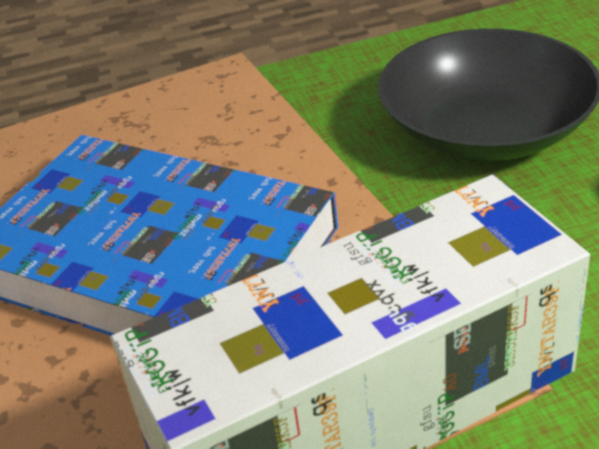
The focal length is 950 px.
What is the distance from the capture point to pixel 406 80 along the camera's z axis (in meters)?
0.607

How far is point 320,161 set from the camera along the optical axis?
0.582m

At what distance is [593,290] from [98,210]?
0.267 meters

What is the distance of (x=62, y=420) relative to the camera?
1.456 ft

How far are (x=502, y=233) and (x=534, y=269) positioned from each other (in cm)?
2.5

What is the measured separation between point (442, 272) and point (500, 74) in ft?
0.887

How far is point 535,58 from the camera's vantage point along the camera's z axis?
0.611m

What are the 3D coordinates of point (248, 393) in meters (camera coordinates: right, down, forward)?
(-0.019, 0.062, 0.349)

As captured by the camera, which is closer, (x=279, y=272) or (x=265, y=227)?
(x=279, y=272)

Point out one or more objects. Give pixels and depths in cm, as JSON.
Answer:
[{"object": "bowl", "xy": [489, 92], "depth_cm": 61.9}, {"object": "book", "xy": [137, 234], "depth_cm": 50.3}]

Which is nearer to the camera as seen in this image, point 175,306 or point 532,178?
point 175,306

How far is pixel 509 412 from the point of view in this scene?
42.4 cm

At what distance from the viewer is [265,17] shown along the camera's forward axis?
7.182ft

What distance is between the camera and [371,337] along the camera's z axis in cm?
36.5

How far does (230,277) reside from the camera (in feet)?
1.542

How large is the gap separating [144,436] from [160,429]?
0.243 ft

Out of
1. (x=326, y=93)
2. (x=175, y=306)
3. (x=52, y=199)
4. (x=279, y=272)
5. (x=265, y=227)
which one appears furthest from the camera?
(x=326, y=93)

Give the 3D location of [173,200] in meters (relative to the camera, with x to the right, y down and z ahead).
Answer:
(-0.070, -0.014, 0.523)
